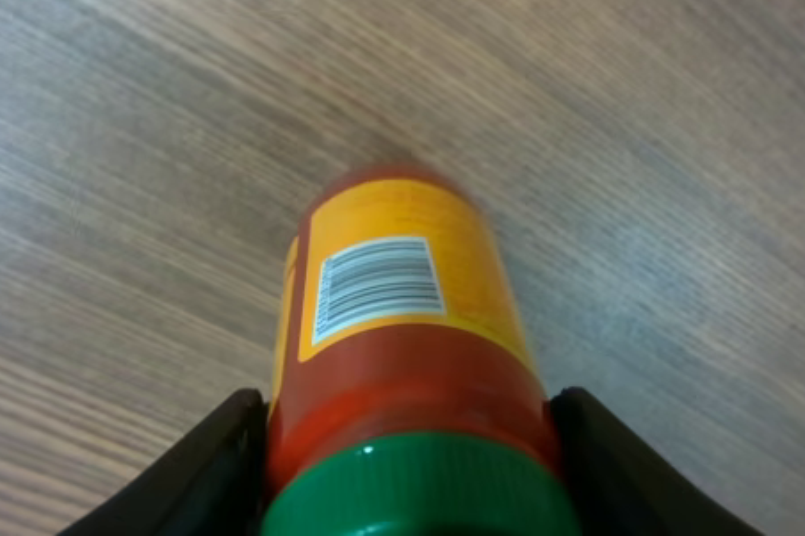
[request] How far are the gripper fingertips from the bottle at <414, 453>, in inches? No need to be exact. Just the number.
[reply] 1
